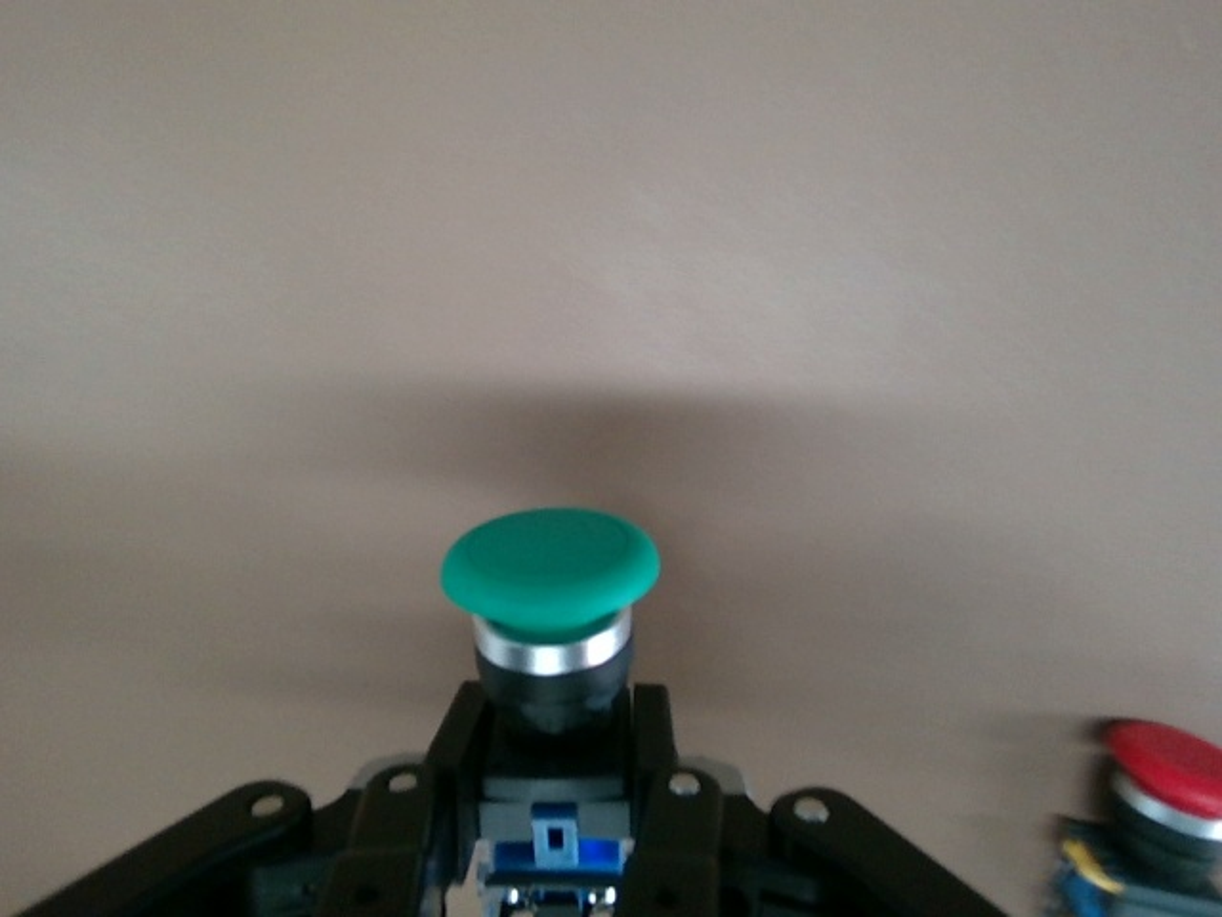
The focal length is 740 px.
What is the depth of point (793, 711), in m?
0.240
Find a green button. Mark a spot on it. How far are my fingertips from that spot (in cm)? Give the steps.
Where the fingertips would meet: at (567, 730), depth ≈ 16.4 cm
Green button: at (545, 574), depth ≈ 13.8 cm
Forward = object depth − fingertip depth = 13.8 − 16.4 = -2.6 cm
Right of the fingertips ≈ -0.2 cm
Down from the fingertips ≈ -3.9 cm
Distance = √(forward² + right² + down²) = √((-2.6)² + (-0.2)² + (-3.9)²) = 4.7 cm
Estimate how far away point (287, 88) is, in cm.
22.6
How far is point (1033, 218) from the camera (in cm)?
21.4
